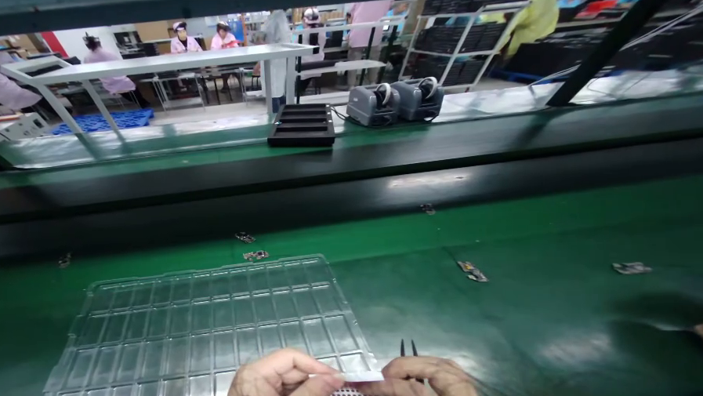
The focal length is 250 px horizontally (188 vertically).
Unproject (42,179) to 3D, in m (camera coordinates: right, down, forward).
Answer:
(-0.954, -0.103, 0.514)

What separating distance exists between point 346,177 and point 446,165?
0.296 m

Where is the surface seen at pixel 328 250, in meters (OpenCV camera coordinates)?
(-0.040, 0.128, 0.466)

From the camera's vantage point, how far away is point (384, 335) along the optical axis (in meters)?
0.338

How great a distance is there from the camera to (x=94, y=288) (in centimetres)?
27.0

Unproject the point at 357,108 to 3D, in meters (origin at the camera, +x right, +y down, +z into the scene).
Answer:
(0.008, -0.441, 1.056)

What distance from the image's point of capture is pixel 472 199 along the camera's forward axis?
0.692m

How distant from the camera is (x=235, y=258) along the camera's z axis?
1.326 ft

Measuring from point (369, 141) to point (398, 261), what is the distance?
628 mm

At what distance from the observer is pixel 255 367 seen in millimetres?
161

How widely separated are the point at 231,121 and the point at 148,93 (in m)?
3.594

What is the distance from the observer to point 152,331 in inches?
9.72

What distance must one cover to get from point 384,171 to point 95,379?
80.4cm

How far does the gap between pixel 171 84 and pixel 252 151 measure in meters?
4.357

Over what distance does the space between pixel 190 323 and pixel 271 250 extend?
0.209 m

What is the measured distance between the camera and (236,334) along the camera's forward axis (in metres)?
0.276

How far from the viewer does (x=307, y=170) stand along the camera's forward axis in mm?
844

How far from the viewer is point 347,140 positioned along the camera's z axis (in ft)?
3.041
